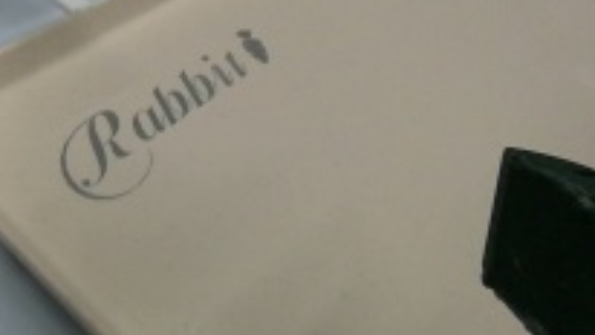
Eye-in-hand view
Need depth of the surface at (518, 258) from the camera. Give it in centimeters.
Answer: 9.5
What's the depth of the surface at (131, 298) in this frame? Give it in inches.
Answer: 6.5
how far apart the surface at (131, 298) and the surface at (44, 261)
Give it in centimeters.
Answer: 2.7
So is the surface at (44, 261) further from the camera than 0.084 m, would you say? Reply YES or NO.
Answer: YES
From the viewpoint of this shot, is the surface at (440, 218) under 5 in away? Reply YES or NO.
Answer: NO
